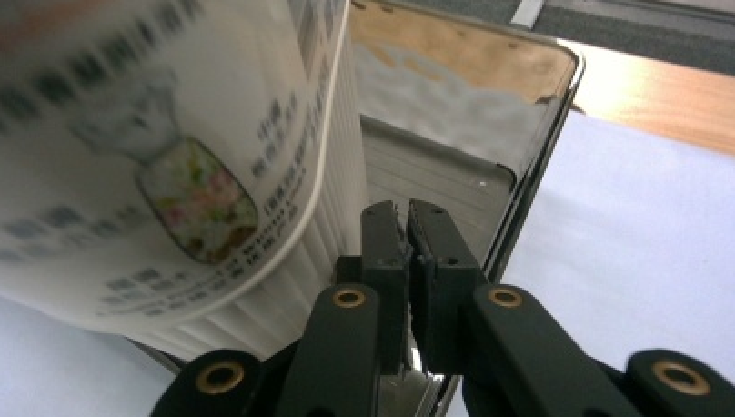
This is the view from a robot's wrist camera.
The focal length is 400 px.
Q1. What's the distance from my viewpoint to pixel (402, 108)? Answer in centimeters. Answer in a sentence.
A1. It's roughly 21.1 centimeters from the lens.

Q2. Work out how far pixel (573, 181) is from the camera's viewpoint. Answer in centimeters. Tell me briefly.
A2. 20.2 centimeters, roughly.

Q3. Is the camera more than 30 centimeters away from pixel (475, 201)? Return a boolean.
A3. False

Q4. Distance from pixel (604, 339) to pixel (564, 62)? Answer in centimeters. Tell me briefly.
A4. Best guess: 11.3 centimeters.

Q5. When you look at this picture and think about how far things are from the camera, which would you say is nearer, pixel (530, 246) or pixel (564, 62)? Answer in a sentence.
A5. It looks like pixel (564, 62) is nearer.

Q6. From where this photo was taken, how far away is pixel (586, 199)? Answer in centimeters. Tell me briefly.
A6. Close to 19.7 centimeters.

